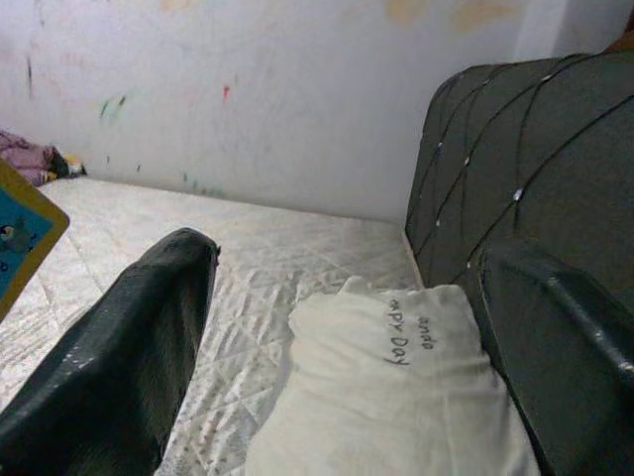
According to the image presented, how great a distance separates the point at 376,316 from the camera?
60.8 cm

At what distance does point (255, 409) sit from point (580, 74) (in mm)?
683

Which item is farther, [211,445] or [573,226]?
[211,445]

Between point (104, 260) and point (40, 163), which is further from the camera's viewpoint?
point (40, 163)

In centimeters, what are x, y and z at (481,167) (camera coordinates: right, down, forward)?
(31.3, -12.7, 77.1)

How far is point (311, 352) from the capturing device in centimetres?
56.3

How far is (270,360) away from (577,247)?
519 millimetres

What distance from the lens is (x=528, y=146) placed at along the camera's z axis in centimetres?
60.5

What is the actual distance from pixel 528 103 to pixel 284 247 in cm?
74.0

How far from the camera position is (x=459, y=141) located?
936 millimetres

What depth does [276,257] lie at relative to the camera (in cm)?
113.1

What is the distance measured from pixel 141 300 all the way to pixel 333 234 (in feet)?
4.18

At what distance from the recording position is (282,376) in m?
0.56

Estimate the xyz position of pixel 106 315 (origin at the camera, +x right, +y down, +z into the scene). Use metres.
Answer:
(-0.033, 0.013, 0.062)

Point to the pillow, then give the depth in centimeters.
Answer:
[396,396], 45.6 centimeters

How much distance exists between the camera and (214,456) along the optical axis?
0.55m

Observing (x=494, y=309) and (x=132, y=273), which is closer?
(x=132, y=273)

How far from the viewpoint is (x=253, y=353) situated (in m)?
0.75
